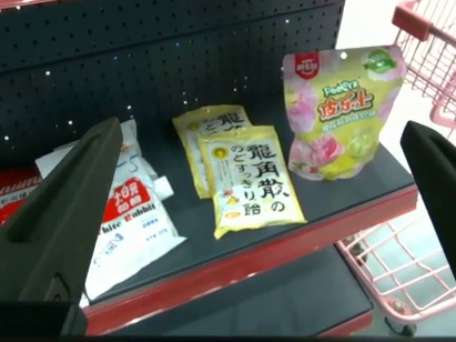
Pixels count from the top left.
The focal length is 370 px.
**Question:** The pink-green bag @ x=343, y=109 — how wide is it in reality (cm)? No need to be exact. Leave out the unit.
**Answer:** 16

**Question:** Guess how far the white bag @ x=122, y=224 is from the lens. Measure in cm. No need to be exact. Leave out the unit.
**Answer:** 49

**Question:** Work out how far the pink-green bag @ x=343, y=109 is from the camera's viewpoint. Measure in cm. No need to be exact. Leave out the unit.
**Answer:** 52

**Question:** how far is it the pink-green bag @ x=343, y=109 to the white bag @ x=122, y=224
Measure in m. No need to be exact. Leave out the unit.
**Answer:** 0.34

